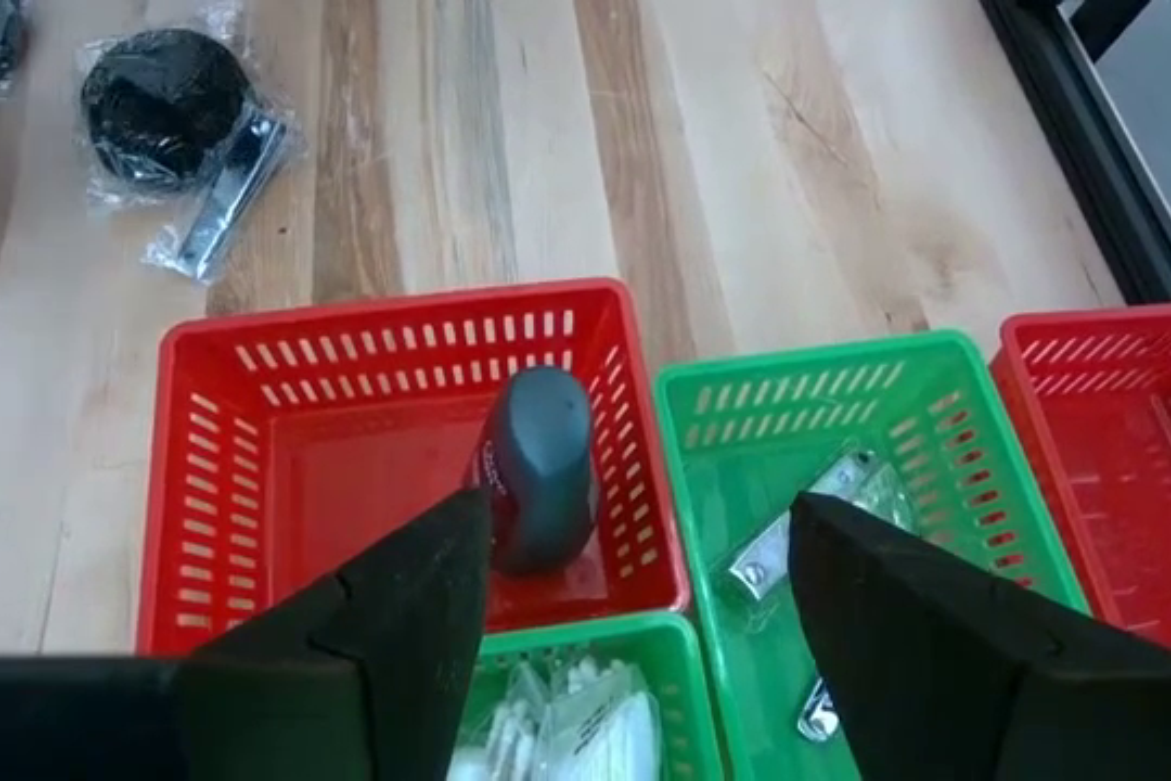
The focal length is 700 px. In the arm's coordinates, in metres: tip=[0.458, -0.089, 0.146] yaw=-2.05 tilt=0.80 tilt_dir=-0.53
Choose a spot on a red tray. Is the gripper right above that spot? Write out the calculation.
Red tray: at (224, 443)
Where the gripper would land: (594, 606)
Gap right in the image ≈ -0.125 m
Gap up in the image ≈ 0.057 m
Image right, in the arm's axes = (cos(yaw), sin(yaw)) = (cos(-2.05), sin(-2.05)) = (-0.461, -0.887)
Image up, in the arm's axes = (-sin(yaw), cos(yaw)) = (0.887, -0.461)
Move = gap right · image right + gap up · image up = -0.125 · (-0.461, -0.887) + 0.057 · (0.887, -0.461) = (0.108, 0.085) m
New position = tip + move = (0.458, -0.089) + (0.108, 0.085) = (0.566, -0.004) m
Distance to move = √(0.108² + 0.085²) = 0.137 m
Lined up (within 0.02 m)? 0.137 ≥ 0.02, so no
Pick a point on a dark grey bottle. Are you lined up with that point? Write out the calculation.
Dark grey bottle: at (538, 461)
Where the gripper would land: (594, 606)
Gap right in the image ≈ -0.017 m
Gap up in the image ≈ 0.024 m
Image right, in the arm's axes = (cos(yaw), sin(yaw)) = (cos(-2.05), sin(-2.05)) = (-0.461, -0.887)
Image up, in the arm's axes = (-sin(yaw), cos(yaw)) = (0.887, -0.461)
Move = gap right · image right + gap up · image up = -0.017 · (-0.461, -0.887) + 0.024 · (0.887, -0.461) = (0.029, 0.004) m
New position = tip + move = (0.458, -0.089) + (0.029, 0.004) = (0.487, -0.085) m
Distance to move = √(0.029² + 0.004²) = 0.029 m
Lined up (within 0.02 m)? 0.029 ≥ 0.02, so no
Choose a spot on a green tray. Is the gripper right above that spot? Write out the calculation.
Green tray: at (898, 413)
Where the gripper would land: (594, 606)
Gap right in the image ≈ 0.119 m
Gap up in the image ≈ 0.077 m
Image right, in the arm's axes = (cos(yaw), sin(yaw)) = (cos(-2.05), sin(-2.05)) = (-0.461, -0.887)
Image up, in the arm's axes = (-sin(yaw), cos(yaw)) = (0.887, -0.461)
Move = gap right · image right + gap up · image up = 0.119 · (-0.461, -0.887) + 0.077 · (0.887, -0.461) = (0.013, -0.141) m
New position = tip + move = (0.458, -0.089) + (0.013, -0.141) = (0.471, -0.230) m
Distance to move = √(0.013² + (-0.141)²) = 0.142 m
Lined up (within 0.02 m)? 0.142 ≥ 0.02, so no
